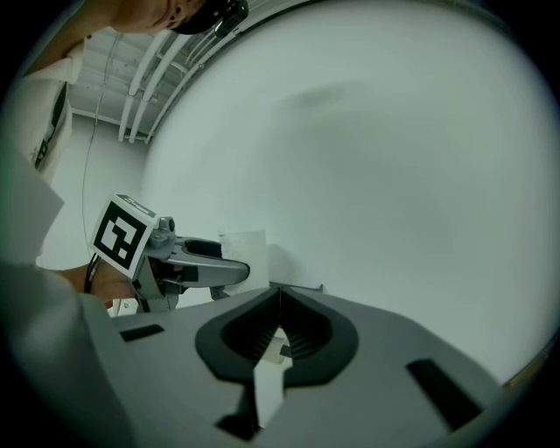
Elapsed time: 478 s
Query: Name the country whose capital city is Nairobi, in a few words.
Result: Kenya
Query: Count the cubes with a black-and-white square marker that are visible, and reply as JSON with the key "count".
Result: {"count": 1}
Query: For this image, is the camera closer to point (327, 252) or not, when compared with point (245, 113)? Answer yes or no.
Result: yes
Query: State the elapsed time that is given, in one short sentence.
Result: The elapsed time is 478 seconds.
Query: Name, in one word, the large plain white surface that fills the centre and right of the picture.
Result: Wall
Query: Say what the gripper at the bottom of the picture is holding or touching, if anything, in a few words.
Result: A small white object, perhaps paper
